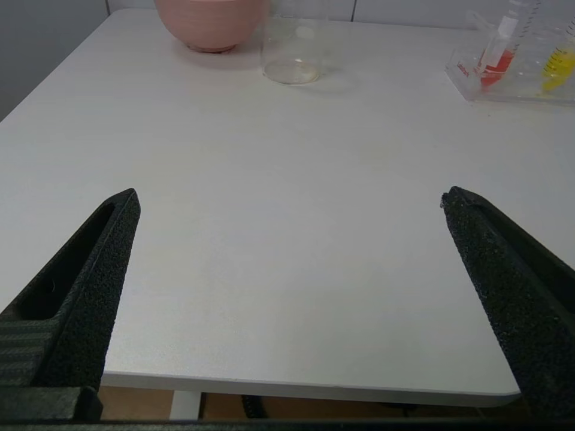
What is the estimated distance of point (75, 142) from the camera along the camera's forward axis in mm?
342

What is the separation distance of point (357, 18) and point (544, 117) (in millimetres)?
335

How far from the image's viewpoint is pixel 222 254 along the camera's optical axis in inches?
10.41

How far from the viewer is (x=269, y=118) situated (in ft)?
1.30

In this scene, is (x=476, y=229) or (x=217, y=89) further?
(x=217, y=89)

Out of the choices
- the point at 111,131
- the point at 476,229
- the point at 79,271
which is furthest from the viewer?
the point at 111,131

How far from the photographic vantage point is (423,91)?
0.46m

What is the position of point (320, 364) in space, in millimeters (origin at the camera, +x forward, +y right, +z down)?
(215, 18, 82)

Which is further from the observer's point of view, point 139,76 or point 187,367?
point 139,76

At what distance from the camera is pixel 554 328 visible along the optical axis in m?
0.08

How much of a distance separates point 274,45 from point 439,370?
401 mm

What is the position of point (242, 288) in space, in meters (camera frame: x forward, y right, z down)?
(0.246, -0.029, 0.047)

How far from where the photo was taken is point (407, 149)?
37.5 centimetres

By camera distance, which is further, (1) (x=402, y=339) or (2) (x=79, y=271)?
(1) (x=402, y=339)

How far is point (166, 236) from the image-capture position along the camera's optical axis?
0.27 metres

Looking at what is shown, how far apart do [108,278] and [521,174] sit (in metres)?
0.37

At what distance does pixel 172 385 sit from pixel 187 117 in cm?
26.7

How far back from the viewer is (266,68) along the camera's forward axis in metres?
0.47

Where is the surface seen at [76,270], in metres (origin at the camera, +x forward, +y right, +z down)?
(0.087, -0.049, 0.013)

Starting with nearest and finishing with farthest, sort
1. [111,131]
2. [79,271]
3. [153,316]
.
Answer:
[79,271] < [153,316] < [111,131]

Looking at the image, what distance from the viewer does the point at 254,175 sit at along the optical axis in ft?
1.08

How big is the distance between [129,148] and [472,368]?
31.2 cm
